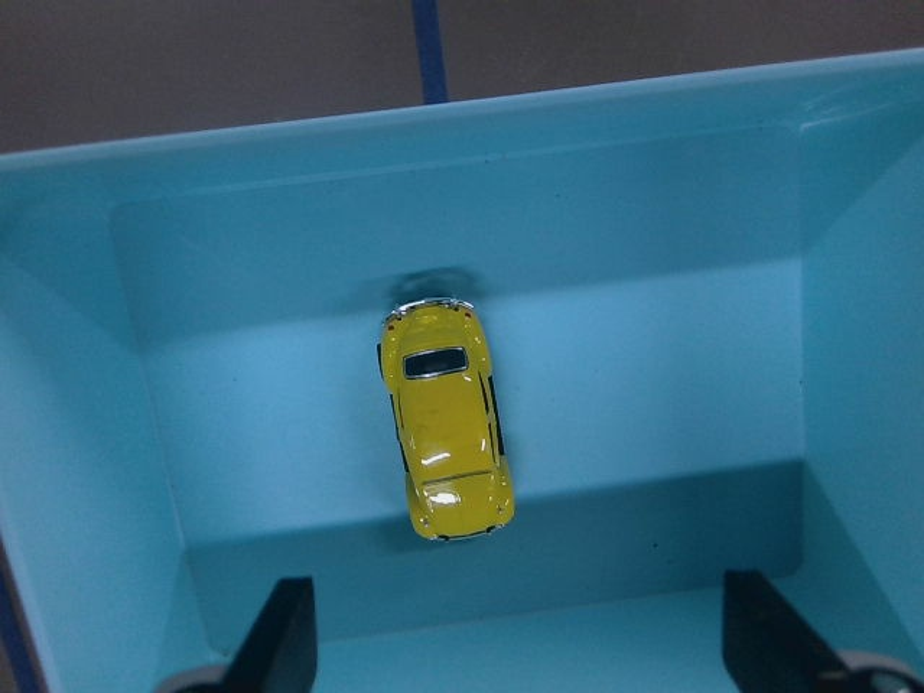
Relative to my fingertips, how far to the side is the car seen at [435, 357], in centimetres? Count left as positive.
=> +2.4
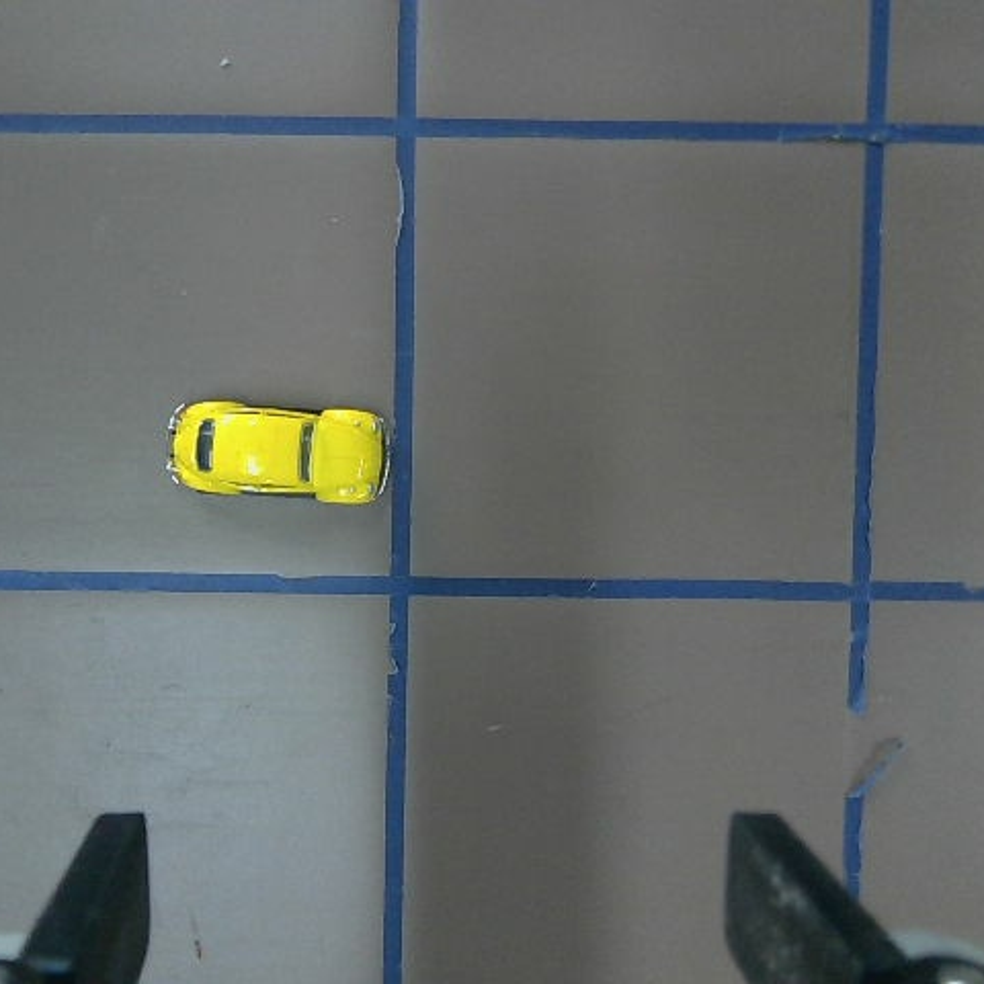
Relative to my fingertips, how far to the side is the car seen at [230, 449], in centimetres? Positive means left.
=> +7.5
